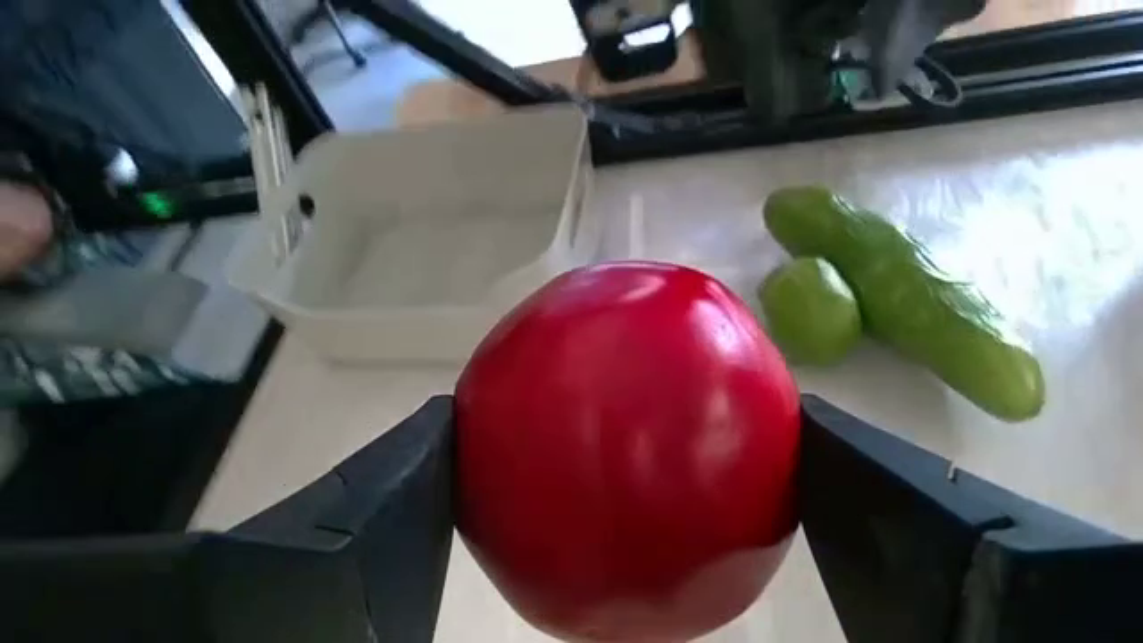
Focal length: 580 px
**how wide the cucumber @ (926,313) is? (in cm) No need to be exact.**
~4cm

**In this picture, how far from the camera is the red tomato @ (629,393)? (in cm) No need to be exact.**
~9cm

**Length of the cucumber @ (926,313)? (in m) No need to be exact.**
~0.16m

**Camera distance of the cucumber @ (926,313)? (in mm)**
~257mm

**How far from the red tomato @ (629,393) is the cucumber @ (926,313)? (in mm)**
~224mm

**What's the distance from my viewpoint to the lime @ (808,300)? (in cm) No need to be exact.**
~27cm

